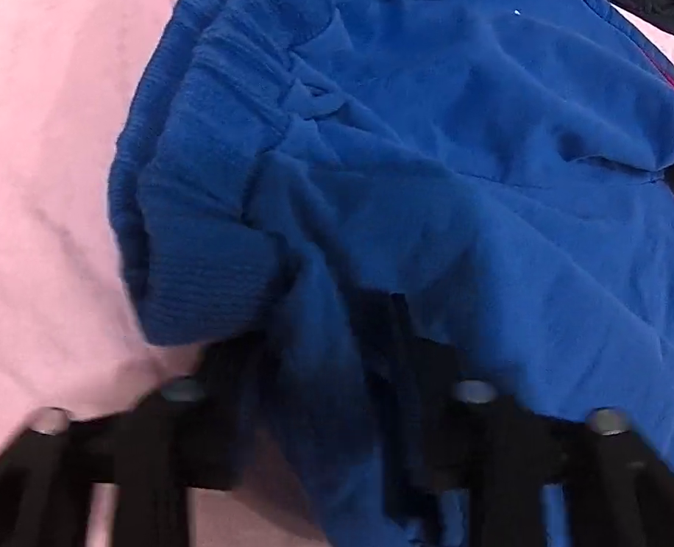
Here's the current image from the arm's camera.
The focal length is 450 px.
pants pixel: x=474, y=137
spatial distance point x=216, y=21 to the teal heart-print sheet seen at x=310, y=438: Not visible.
